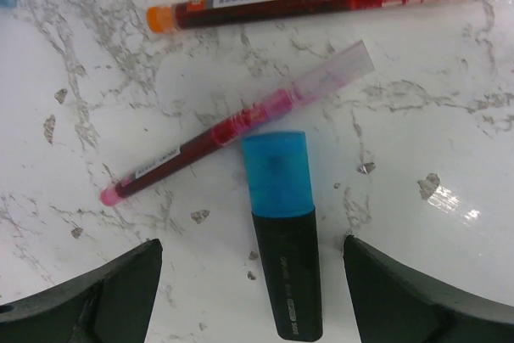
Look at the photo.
In which lateral direction, left or right, does the red pen located at <346, 67> sit relative to the gripper?
Answer: Right.
Sideways, where's the blue cap located at <274, 156> compared to the fingertips?
Answer: 0.009 meters right.
